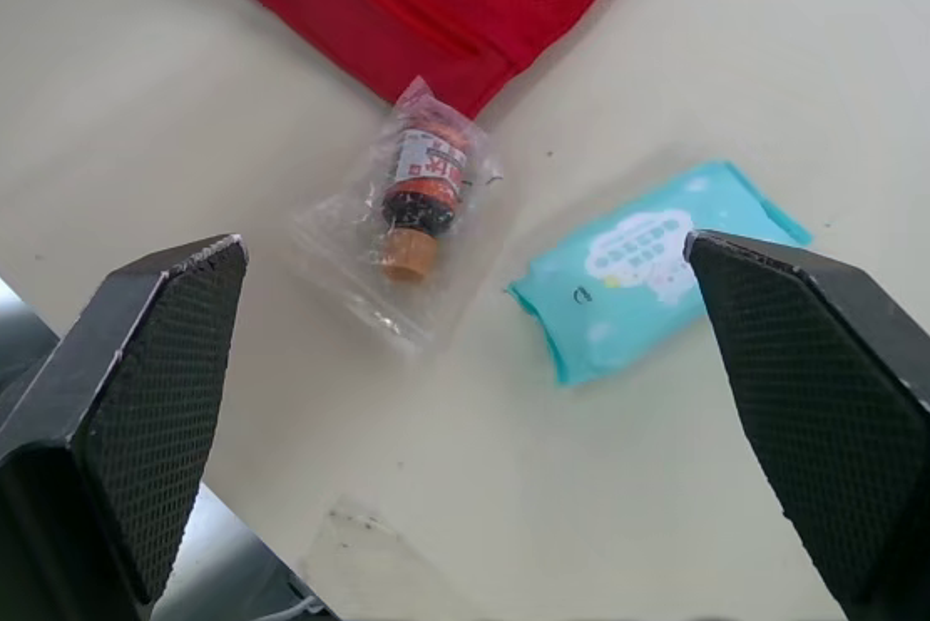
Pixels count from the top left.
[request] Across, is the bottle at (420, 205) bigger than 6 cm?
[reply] nope
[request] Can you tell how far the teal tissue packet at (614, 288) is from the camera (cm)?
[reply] about 21.1 cm
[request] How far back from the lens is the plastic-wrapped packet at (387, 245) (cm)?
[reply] about 24.6 cm
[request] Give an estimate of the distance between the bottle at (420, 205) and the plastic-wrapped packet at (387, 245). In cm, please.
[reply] about 2.0 cm
